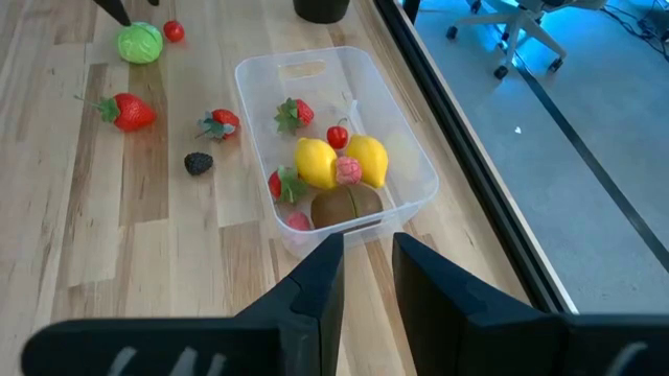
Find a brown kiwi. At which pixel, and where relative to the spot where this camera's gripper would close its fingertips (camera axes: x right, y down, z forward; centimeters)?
(345,205), offset (-0.6, -0.5, 19.3)

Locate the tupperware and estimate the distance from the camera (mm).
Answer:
(411, 179), 340 mm

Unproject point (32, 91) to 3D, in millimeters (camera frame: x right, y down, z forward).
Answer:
(-341, -110, 373)

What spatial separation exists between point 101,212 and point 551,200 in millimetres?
1604

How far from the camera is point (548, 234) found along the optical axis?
1.360 meters

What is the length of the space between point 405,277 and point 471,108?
1771 millimetres

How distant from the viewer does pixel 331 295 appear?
0.234 feet

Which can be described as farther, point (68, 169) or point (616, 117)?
point (616, 117)

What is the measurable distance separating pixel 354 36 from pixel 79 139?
371mm

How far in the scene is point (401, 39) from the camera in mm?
489

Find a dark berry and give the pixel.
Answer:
[197, 162]

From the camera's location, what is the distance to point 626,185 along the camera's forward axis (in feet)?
5.095

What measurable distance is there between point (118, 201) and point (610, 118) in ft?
7.325

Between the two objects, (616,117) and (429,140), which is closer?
(429,140)

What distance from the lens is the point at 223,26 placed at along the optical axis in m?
0.471

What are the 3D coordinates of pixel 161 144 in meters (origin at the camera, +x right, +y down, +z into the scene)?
(-0.190, -0.049, 0.360)

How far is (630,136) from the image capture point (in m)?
1.728

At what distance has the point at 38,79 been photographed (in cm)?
38.3

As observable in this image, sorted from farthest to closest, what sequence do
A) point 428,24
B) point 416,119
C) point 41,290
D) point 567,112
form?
point 428,24, point 567,112, point 416,119, point 41,290

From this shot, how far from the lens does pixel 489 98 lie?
1738 millimetres
